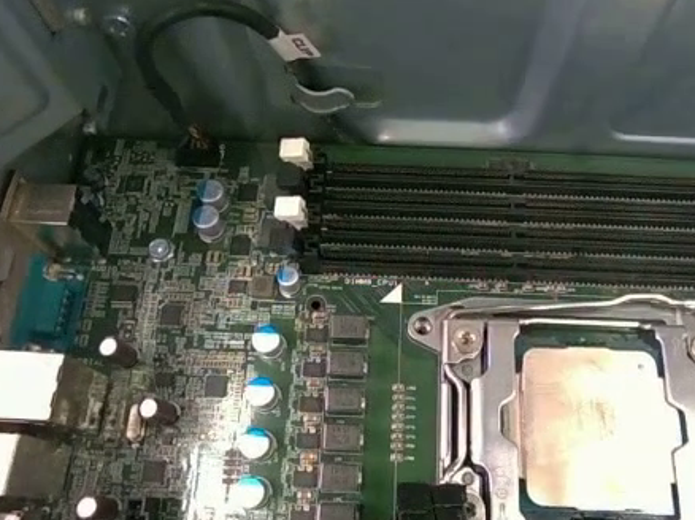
Query: nearer the camera? point 237,176 or the silver cpu cover at 479,424
Use a full sentence.
Result: Between the silver cpu cover at 479,424 and point 237,176, the nearer to the camera turns out to be the silver cpu cover at 479,424.
Query: depth check: point 599,64 vs point 367,172, which is farther
Use a full sentence.
Result: Of point 599,64 and point 367,172, the camera is farther from point 367,172.
Query: Where along the depth axis is the grey case wall at 524,11, counting from the camera? Use a full sentence.
Result: Judging by eye, the grey case wall at 524,11 is 157 mm from the camera.
Query: Work out how far point 122,89 is from the camera's viewpoint. Use a full sentence.
Result: The camera is separated from point 122,89 by 188 mm.
Query: How far is point 100,87 from me, looking through this camera? Use a full sentence.
Result: Relative to the camera, point 100,87 sits at a depth of 171 mm.
Query: Depth of point 649,441 from the viewer? Use a full sentence.
Result: The depth of point 649,441 is 162 mm.
